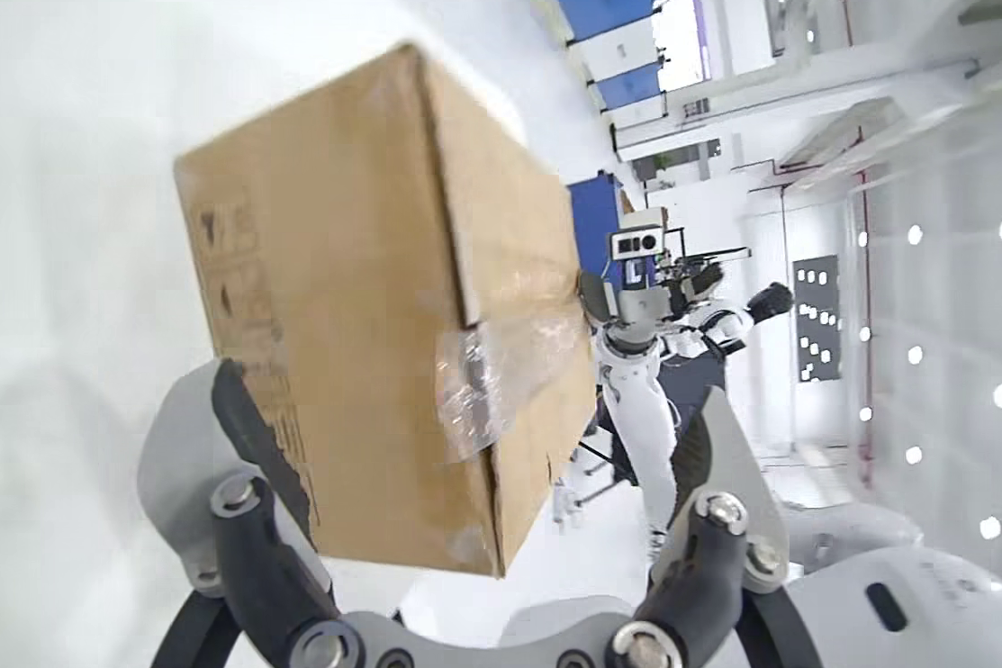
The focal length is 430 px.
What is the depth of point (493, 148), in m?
0.241
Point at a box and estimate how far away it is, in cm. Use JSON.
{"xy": [356, 293], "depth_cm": 19.6}
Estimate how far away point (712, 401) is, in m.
0.117
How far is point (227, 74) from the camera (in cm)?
26.8
